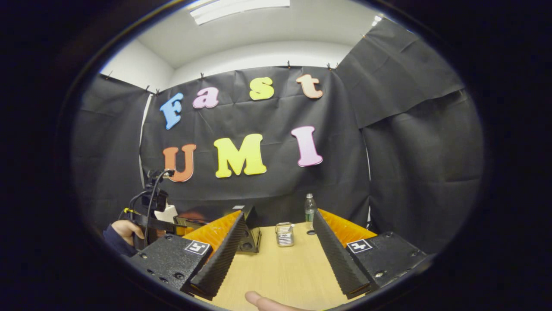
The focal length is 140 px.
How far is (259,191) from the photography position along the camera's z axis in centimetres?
89.0

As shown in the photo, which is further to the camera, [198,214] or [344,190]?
[344,190]

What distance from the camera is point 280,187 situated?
35.29 inches

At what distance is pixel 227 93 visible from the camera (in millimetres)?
985

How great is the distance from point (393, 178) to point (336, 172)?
41.6 cm

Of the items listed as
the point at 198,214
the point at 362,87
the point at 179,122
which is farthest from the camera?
the point at 179,122

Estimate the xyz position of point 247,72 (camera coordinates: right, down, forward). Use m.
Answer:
(-0.270, -0.901, 1.022)

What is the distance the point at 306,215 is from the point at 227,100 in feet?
3.532

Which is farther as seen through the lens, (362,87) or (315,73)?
(315,73)

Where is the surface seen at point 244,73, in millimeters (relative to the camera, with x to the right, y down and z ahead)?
(-297, -889, 1019)

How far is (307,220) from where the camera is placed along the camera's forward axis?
666 millimetres

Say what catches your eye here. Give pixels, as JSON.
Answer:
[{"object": "ceiling light panel", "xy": [239, 5]}]

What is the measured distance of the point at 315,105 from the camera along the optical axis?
983mm

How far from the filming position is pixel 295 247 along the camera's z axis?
0.492m

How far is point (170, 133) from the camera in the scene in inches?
35.10

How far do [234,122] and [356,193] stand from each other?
42.68 inches

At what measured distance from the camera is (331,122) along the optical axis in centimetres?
96.4

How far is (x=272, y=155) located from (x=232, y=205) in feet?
1.575
